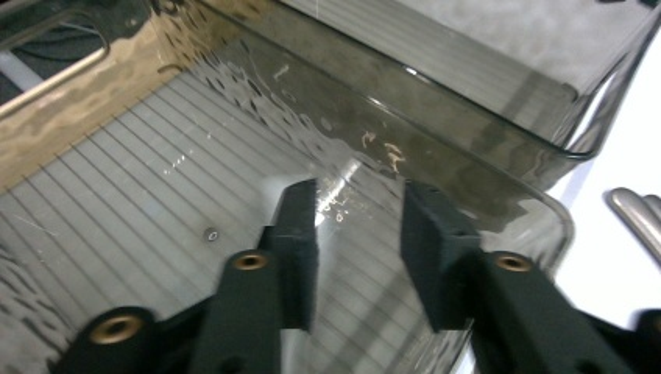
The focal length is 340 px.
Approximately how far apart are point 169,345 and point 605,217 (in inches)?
9.31

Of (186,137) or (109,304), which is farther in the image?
(186,137)

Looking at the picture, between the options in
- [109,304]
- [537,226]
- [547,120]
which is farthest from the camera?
[547,120]

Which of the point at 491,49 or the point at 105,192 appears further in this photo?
the point at 491,49

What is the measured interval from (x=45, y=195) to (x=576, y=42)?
13.77 inches

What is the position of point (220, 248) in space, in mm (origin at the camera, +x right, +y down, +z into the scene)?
(-59, 34, 184)

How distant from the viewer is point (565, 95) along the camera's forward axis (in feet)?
0.79

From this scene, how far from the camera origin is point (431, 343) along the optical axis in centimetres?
15.7

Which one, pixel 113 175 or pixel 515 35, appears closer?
pixel 113 175

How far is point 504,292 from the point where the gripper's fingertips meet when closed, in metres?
0.06

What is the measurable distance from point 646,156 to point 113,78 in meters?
0.35

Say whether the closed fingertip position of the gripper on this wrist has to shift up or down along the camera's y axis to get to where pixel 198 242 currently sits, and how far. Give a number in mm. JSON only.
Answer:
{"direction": "down", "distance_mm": 24}

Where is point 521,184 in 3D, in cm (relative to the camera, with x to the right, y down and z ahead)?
(6.7, -0.1, 11.7)

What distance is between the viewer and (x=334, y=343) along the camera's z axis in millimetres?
162

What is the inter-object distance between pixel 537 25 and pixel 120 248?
301 mm

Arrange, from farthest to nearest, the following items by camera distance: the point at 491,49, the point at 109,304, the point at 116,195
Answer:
the point at 491,49
the point at 116,195
the point at 109,304

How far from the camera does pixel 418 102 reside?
15.0cm

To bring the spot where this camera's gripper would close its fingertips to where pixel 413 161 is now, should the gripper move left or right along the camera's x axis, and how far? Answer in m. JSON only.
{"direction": "right", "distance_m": 0.028}

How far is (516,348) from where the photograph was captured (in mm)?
53

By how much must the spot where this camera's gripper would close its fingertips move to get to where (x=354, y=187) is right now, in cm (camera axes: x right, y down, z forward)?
(0.5, -0.6, 9.0)

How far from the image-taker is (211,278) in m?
0.18

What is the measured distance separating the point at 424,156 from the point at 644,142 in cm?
18.9

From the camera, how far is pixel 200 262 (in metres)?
0.18

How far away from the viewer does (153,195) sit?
199 mm

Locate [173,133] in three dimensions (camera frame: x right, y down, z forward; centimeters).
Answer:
(-10.2, -3.5, 22.0)

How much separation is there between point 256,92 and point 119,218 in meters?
0.11

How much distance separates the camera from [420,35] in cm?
27.2
